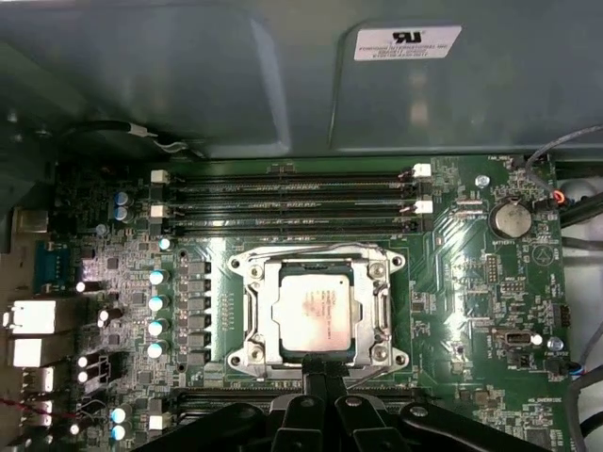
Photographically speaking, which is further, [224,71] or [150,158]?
[150,158]

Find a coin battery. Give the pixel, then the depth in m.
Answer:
(512, 219), 0.210 m

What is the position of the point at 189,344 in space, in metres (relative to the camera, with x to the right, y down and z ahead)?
(-0.063, 0.064, 0.210)

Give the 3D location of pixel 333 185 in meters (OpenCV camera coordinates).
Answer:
(0.019, -0.027, 0.221)

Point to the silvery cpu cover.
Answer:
(261, 312)

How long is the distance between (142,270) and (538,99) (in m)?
0.219

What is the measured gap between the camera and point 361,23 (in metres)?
0.104

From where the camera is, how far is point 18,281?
0.199 meters

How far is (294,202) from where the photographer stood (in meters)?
0.221

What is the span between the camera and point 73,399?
0.705 ft

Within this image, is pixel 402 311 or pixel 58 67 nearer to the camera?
pixel 58 67

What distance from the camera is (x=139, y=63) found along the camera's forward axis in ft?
0.421

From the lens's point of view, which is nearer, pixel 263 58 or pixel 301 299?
pixel 263 58

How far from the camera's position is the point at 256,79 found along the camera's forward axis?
13.9 centimetres

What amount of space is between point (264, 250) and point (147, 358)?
0.306 ft

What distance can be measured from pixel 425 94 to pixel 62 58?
0.132 meters

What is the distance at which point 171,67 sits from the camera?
131 mm

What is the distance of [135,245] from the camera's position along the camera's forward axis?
0.731 feet

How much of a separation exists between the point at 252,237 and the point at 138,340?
0.295ft
